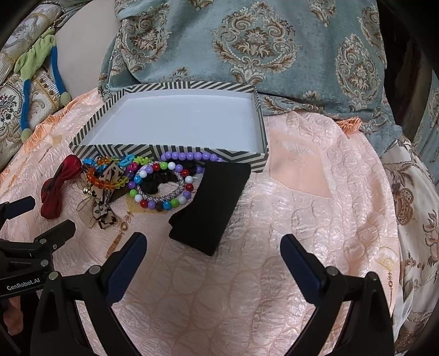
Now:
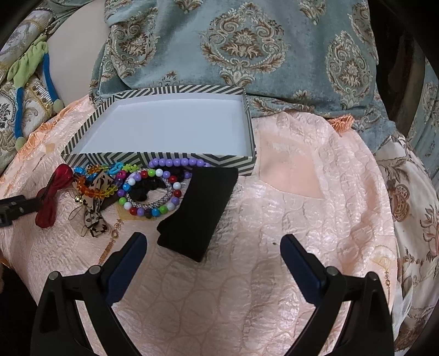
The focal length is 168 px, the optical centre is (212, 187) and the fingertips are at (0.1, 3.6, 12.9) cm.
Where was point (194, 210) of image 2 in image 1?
[207, 203]
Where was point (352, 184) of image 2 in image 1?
[358, 185]
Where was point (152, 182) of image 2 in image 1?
[163, 176]
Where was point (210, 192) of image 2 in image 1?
[223, 186]
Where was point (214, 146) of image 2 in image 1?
[226, 141]
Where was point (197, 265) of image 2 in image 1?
[209, 259]
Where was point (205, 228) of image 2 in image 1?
[217, 222]
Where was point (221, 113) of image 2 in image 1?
[232, 110]
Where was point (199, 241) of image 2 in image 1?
[211, 235]
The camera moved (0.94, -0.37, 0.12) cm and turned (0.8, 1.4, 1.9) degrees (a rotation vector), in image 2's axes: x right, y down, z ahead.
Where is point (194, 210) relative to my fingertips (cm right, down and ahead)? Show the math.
In image 1: (207, 203)
Lens distortion: small
Corrected for the turn = (207, 203) rotated by (-0.8, -1.4, -1.9) degrees = (203, 206)
Shift in x = 203 - 194 = 9 px, too small to triangulate
Depth ≈ 16.2 cm
Right of the camera = (x - centre x) · depth / focal length = (194 - 212) · 16.2 / 168 = -1.7 cm
Down from the camera = (y - centre y) · depth / focal length = (210 - 187) · 16.2 / 168 = 2.2 cm
Offset = (right, down, depth) - fingertips = (-1.7, 2.2, 16.2) - (0.1, 3.6, 12.9) = (-1.8, -1.4, 3.3) cm
Between the fingers? no
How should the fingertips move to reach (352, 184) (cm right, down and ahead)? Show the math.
In image 1: (358, 185)
Lens distortion: too large to triangulate
Depth ≈ 20.5 cm
Right of the camera ≈ 23.0 cm
Down from the camera ≈ -0.4 cm
Offset = (right, down, depth) - fingertips = (23.0, -0.4, 20.5) - (0.1, 3.6, 12.9) = (22.9, -4.0, 7.6) cm
Between the fingers? no
